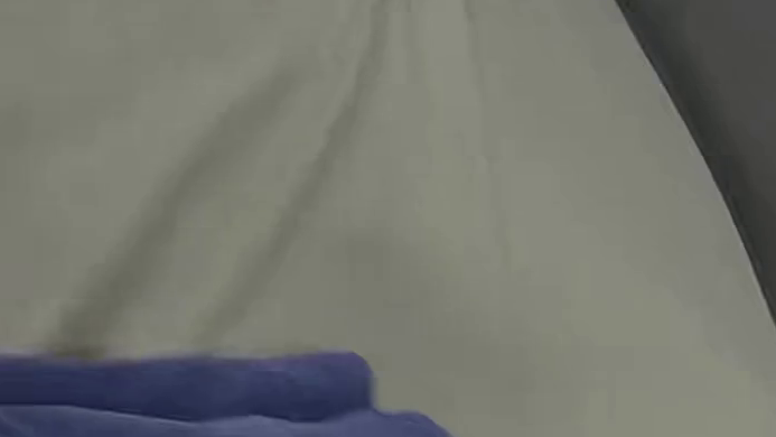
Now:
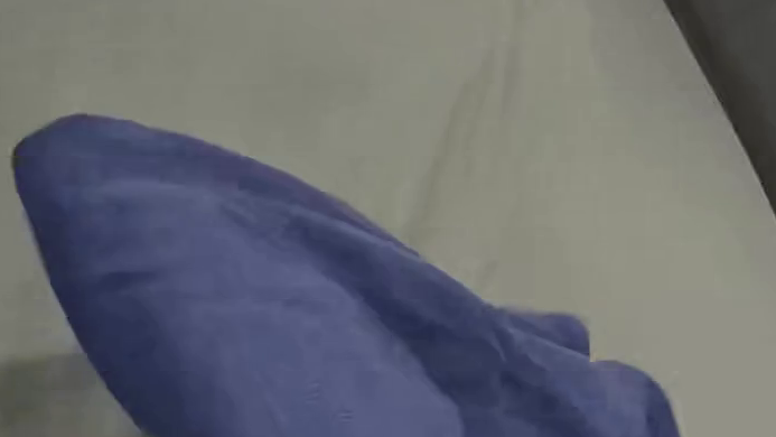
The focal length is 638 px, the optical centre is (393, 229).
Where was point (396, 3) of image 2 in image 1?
[198, 18]
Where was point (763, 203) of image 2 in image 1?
[713, 192]
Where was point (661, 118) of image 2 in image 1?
[575, 110]
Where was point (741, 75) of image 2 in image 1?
[689, 58]
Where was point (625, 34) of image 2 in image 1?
[540, 22]
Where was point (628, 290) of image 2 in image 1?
[485, 308]
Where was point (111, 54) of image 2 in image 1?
out of view
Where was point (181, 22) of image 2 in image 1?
out of view
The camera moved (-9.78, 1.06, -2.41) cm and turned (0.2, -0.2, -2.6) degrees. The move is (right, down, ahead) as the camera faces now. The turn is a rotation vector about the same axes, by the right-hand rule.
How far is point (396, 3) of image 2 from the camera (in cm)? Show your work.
Same point in image 1: (198, 18)
Lens distortion: too large to triangulate
Depth by eye ≈ 33.7 cm
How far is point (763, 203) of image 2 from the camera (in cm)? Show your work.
Same point in image 1: (713, 192)
Lens distortion: too large to triangulate
Depth by eye ≈ 88.8 cm
